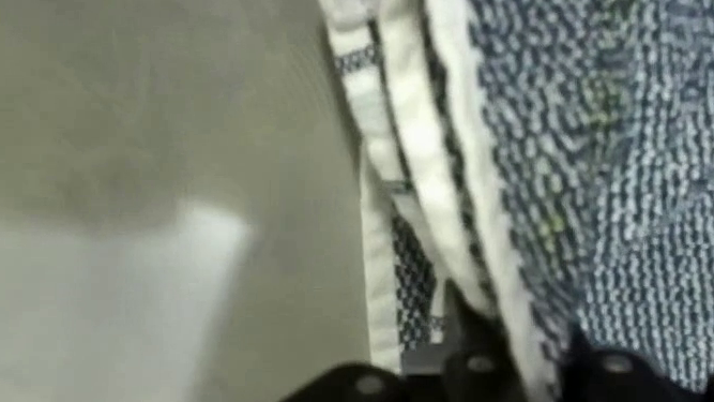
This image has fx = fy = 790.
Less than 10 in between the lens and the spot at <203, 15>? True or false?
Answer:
true
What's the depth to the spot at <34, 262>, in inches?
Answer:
From the viewpoint of this photo, the spot at <34, 262> is 6.4 in away.
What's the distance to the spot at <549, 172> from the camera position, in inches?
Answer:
In camera coordinates, the spot at <549, 172> has a depth of 6.1 in.
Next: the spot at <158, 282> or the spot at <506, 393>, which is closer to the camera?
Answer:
Of the spot at <158, 282> and the spot at <506, 393>, the one in front from the camera's view is the spot at <506, 393>.
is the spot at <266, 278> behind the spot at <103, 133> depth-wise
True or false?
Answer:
true
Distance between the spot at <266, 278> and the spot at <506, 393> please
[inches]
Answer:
The segment joining the spot at <266, 278> and the spot at <506, 393> has a length of 3.1 in.
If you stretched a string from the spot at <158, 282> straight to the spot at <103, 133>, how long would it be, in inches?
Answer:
Straight-line distance, the spot at <158, 282> to the spot at <103, 133>: 1.4 in.
